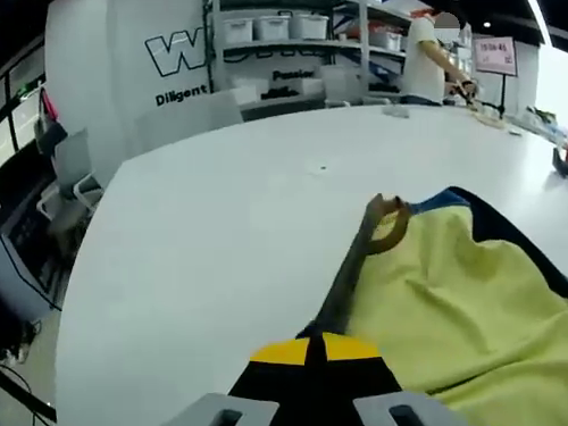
Is the surface at [140, 58] more than 10 ft from where the picture was taken?
Answer:
No
In this image, which is closer: the surface at [298, 68] or the surface at [223, 301]?
Answer:
The surface at [223, 301]
In this picture, how far from the camera is the surface at [277, 72]?
Answer:
8.0 ft
For this image, determine the depth of the surface at [416, 97].
Answer:
4.2 ft
From the camera, how far is the surface at [247, 128]?
Answer:
2.6 ft
